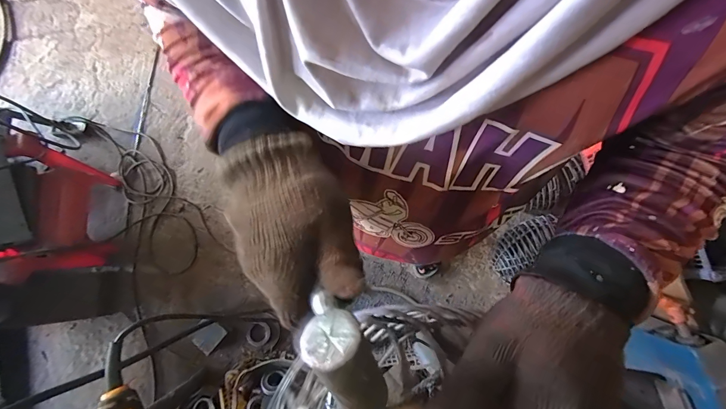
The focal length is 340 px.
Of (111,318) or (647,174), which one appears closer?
(647,174)

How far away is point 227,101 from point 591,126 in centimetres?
24.4

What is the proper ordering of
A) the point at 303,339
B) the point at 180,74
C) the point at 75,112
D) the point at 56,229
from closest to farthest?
the point at 303,339, the point at 180,74, the point at 56,229, the point at 75,112

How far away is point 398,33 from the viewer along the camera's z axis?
179 millimetres

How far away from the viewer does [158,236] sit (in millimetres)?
1310

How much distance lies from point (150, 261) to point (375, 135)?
135.1 centimetres

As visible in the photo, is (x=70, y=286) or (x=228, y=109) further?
(x=70, y=286)

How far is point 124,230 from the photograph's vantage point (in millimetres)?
1297

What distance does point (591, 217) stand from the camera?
25.9 cm

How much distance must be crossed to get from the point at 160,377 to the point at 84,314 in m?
0.335

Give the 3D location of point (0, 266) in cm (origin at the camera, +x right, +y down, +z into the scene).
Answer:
(-106.6, 18.1, 100.2)

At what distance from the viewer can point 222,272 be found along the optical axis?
1.297 metres

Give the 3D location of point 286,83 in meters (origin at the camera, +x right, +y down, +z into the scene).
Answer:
(-0.054, -0.085, 0.241)

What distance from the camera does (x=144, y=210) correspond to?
133.6 centimetres

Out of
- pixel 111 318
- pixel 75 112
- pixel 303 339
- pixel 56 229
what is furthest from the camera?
pixel 75 112

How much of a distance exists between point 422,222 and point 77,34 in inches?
74.37

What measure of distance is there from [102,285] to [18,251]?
0.266 meters

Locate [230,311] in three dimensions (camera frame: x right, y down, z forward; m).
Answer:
(-0.488, 0.395, 1.260)

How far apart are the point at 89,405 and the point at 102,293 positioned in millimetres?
380

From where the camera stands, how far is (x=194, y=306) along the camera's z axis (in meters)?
1.242

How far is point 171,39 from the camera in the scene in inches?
11.31

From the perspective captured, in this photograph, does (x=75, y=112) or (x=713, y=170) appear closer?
(x=713, y=170)

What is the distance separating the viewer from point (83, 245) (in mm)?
1209
